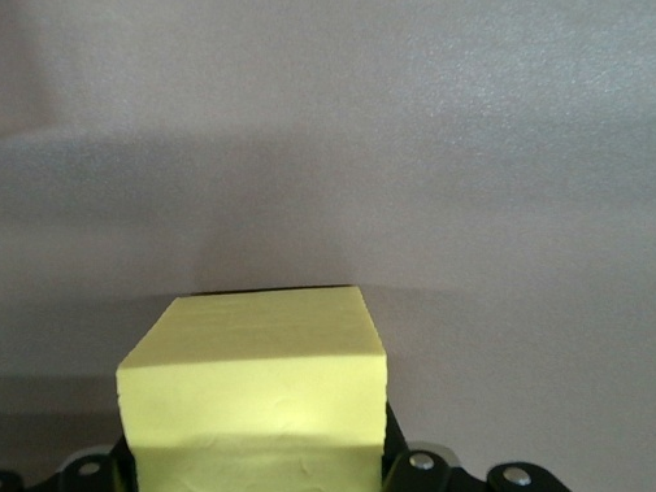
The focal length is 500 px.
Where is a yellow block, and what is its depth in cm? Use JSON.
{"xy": [253, 390], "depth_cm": 11.4}
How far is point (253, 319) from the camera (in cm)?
14.1
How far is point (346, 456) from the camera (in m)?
0.12
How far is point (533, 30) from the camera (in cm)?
15.6
